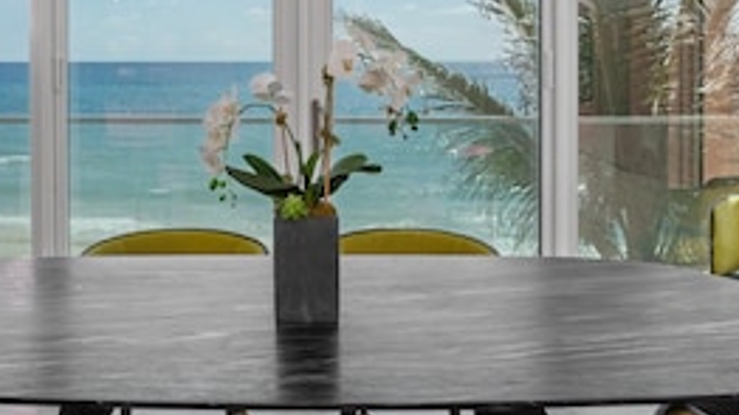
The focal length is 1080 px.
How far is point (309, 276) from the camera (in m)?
2.094
